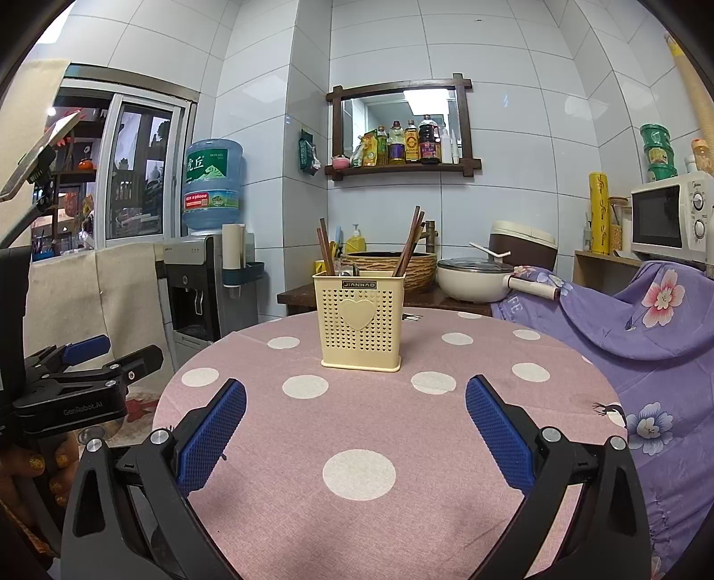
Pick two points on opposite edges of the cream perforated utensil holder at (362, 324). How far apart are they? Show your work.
True span ≈ 13.2 cm
Edge pixels: (318, 318), (401, 322)
Span in the image = √((401 − 318)² + (322 − 318)²) = 83 px
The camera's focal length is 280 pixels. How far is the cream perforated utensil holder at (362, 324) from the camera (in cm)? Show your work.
Distance = focal length × true span ÷ span in the image = 280 × 13.2 ÷ 83 = 44.5 cm
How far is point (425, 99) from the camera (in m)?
1.097
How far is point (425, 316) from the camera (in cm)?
73.6
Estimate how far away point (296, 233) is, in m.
1.156
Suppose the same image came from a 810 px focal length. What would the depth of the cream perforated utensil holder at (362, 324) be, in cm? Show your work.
Distance = focal length × true span ÷ span in the image = 810 × 13.2 ÷ 83 = 128.8 cm
